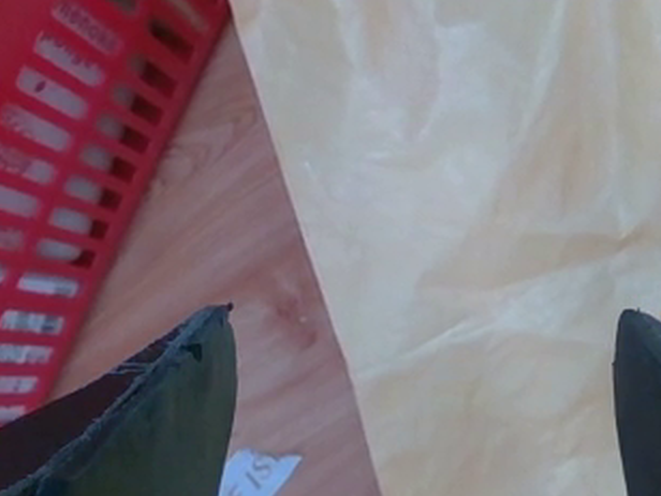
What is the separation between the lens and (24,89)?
355 millimetres

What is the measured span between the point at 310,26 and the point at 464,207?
97mm

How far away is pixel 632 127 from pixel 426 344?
11.8cm

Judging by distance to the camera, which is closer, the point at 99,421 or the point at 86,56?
the point at 99,421

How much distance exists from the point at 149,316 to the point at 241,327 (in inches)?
1.92

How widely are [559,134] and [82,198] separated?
0.203 m

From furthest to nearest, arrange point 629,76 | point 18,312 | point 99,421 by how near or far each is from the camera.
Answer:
point 18,312
point 629,76
point 99,421

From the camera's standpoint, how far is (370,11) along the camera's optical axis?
0.376 m

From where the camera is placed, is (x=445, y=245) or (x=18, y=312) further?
(x=18, y=312)

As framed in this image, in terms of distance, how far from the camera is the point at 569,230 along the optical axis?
356 mm

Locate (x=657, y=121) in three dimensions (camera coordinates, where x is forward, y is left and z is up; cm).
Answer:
(34.9, -12.8, 4.9)

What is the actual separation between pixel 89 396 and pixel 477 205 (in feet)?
0.913

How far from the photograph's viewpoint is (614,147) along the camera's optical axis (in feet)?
1.162

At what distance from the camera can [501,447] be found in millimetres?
348

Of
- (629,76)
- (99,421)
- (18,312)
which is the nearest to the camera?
(99,421)

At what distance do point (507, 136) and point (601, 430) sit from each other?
0.397 feet

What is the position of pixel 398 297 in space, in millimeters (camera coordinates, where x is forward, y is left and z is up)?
(376, -28, -20)

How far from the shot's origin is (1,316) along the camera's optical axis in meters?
0.393

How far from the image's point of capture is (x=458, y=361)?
0.364 m

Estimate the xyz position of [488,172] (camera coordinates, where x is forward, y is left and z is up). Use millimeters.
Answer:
(371, -65, 31)

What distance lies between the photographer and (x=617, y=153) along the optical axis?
353mm

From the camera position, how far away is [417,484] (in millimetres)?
358

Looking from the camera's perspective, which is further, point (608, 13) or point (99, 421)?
point (608, 13)
